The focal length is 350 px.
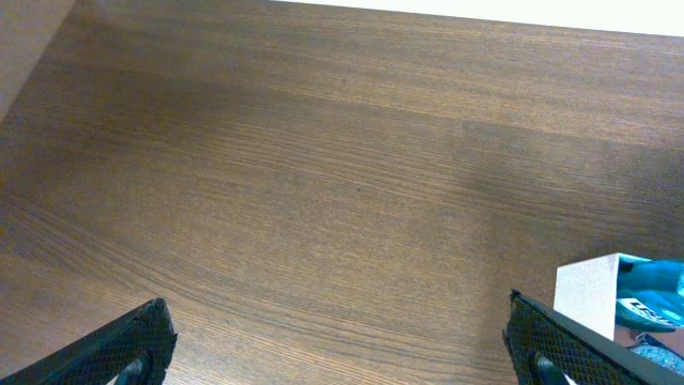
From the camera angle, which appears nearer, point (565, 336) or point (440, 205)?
point (565, 336)

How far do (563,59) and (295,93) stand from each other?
0.32 metres

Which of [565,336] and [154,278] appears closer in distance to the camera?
[565,336]

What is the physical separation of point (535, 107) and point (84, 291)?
553 mm

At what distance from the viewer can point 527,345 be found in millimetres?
85

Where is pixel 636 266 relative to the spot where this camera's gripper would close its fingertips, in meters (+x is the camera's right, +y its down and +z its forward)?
(0.200, 0.016, 0.137)

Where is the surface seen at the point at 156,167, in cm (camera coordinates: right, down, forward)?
(-23.3, -3.2, 43.2)

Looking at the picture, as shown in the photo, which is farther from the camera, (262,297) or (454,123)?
(454,123)

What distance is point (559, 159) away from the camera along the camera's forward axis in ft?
1.21

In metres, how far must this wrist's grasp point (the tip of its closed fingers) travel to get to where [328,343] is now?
0.27

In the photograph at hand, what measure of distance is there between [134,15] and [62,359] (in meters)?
0.62

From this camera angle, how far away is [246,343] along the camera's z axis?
349mm

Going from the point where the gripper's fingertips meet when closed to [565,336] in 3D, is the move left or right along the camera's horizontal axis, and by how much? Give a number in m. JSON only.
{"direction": "right", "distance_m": 0.047}

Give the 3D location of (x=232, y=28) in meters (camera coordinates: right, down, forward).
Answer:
(-0.157, -0.235, 0.492)

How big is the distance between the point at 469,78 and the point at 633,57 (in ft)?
0.60

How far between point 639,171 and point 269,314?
40.7cm

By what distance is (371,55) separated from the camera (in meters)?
0.44

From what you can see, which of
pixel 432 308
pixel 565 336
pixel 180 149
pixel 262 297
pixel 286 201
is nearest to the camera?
pixel 565 336

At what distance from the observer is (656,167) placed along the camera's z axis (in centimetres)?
35.1

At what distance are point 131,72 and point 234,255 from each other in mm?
321

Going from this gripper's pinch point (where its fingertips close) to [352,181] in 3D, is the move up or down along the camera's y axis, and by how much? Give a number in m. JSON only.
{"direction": "up", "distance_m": 0.047}

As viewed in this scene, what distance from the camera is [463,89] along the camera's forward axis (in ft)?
1.34

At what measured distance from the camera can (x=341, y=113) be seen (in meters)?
0.42

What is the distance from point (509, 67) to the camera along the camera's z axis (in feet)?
1.35

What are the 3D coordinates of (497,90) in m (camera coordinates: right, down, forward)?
(0.181, -0.120, 0.403)

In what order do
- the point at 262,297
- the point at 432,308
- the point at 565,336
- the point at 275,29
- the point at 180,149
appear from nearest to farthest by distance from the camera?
the point at 565,336
the point at 432,308
the point at 262,297
the point at 180,149
the point at 275,29

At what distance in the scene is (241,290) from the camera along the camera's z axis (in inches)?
14.48
